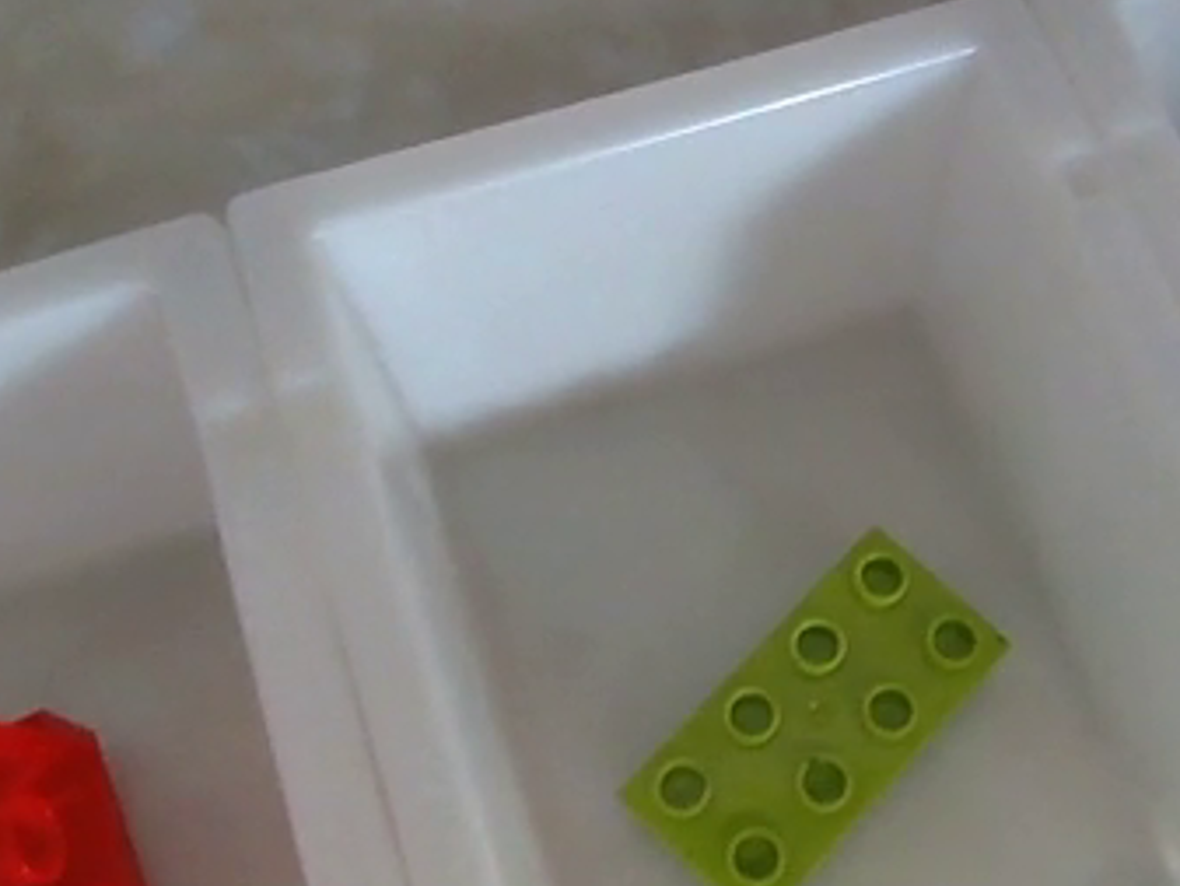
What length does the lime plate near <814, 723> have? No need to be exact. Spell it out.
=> Six centimetres
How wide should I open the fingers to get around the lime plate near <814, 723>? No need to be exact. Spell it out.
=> Three centimetres
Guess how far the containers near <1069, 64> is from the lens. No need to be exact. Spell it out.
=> Twenty centimetres
